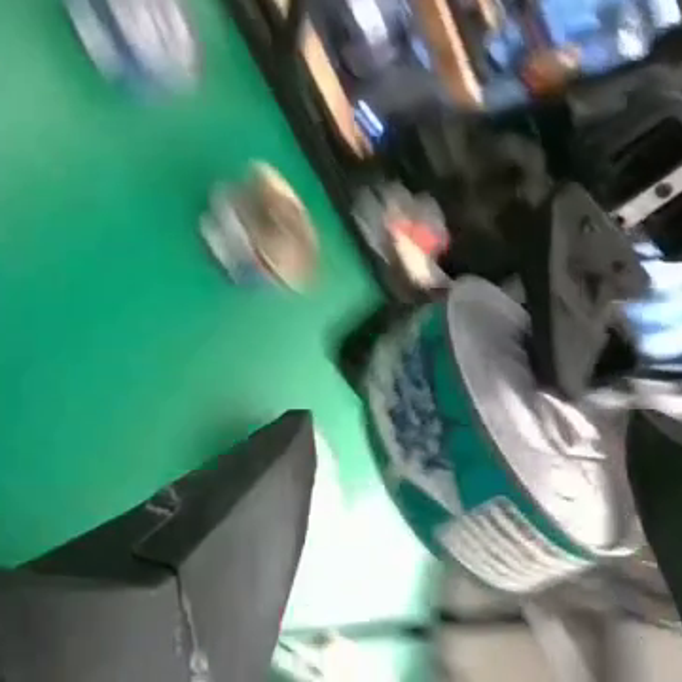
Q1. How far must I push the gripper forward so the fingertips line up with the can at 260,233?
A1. Approx. 337 millimeters

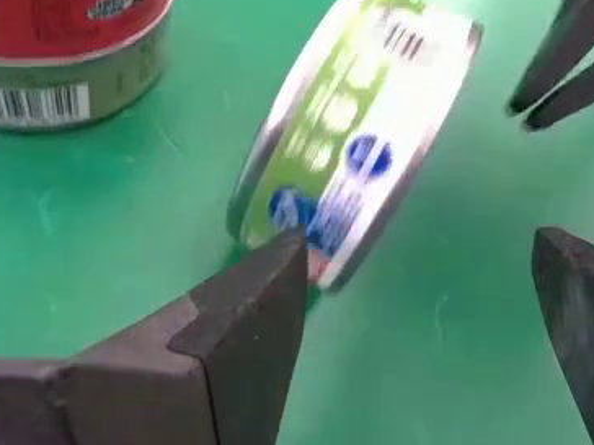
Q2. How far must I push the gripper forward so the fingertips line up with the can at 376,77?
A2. Approx. 21 millimeters

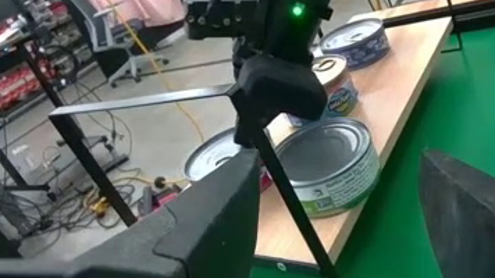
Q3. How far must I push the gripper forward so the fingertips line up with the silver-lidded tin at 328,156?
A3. Approx. 208 millimeters

